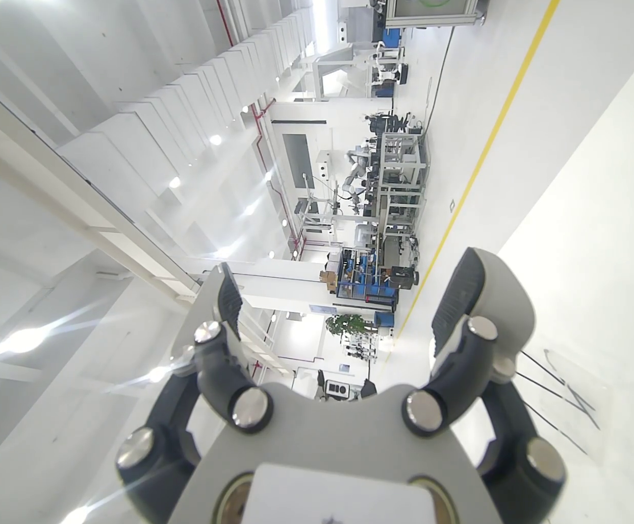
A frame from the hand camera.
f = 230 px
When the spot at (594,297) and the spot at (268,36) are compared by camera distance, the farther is the spot at (268,36).
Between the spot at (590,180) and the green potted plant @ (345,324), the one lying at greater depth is the green potted plant @ (345,324).
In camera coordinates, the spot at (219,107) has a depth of 16.7 feet.
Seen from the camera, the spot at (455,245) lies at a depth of 7.7 feet.
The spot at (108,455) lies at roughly 17.5 feet from the camera.
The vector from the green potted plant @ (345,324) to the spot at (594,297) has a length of 20.0 feet.
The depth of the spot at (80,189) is 12.1 feet.
